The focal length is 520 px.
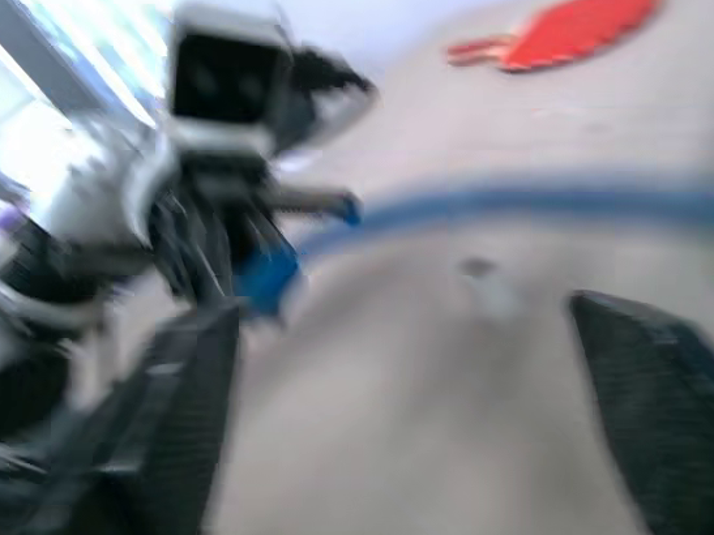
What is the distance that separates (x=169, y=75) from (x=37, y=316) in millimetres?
189

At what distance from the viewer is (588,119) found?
0.380 m

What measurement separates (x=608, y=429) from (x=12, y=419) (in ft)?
1.164

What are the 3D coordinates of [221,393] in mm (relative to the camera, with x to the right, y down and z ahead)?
(-22, 21, 85)

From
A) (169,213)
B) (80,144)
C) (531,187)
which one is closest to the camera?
(169,213)

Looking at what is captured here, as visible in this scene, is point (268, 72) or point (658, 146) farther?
point (658, 146)

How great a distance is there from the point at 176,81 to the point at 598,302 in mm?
177

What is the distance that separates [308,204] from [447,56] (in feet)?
1.687

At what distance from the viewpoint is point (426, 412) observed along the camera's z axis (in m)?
0.258

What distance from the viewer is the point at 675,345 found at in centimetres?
7.3

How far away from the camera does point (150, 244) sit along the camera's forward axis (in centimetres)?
21.8

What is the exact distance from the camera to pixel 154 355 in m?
0.073

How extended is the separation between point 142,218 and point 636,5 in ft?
1.548

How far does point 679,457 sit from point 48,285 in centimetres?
32.4

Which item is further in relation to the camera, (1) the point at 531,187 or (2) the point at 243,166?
(1) the point at 531,187

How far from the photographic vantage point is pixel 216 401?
0.272 feet

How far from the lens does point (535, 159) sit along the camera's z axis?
378mm

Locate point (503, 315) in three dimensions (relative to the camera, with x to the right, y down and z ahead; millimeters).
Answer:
(79, 26, 277)

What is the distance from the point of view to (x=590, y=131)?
368mm

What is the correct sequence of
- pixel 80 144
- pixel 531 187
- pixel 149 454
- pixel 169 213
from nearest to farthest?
pixel 149 454, pixel 169 213, pixel 80 144, pixel 531 187

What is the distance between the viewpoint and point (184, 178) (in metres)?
0.212

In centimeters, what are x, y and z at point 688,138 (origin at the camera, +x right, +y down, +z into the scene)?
(20.3, -7.9, 30.8)

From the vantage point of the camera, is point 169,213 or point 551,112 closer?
point 169,213
